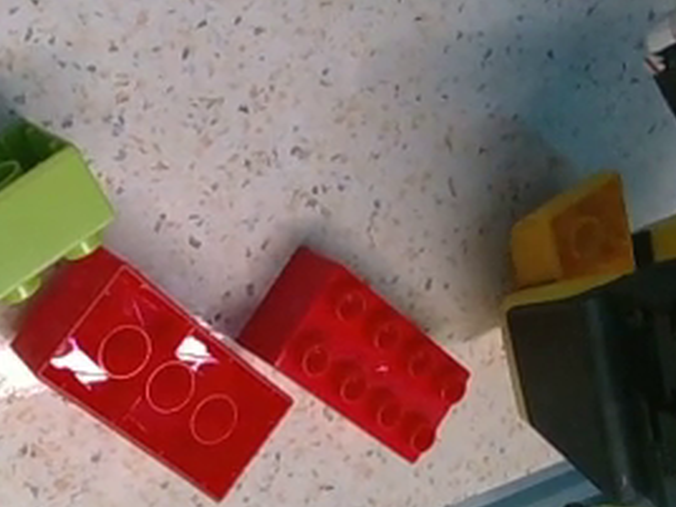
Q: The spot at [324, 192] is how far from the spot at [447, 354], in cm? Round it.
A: Roughly 6 centimetres.
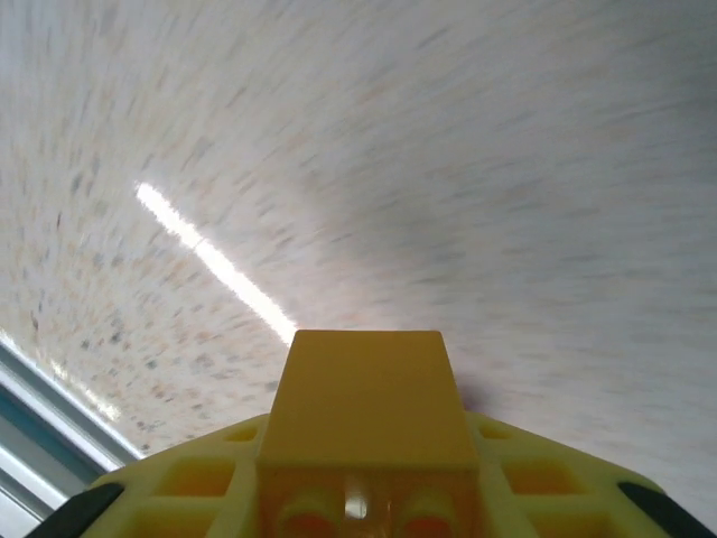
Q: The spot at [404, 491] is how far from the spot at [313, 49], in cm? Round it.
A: Roughly 13 centimetres.
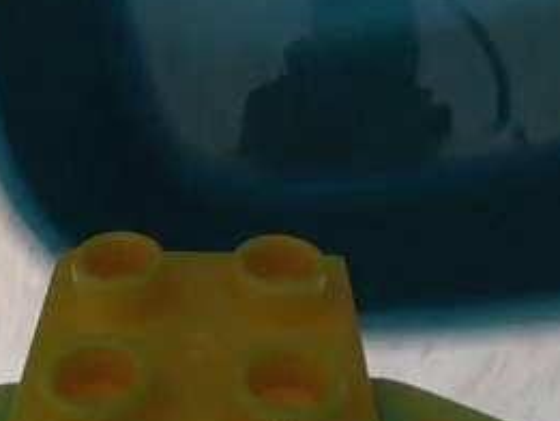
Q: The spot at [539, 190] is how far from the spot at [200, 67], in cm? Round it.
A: Roughly 8 centimetres.
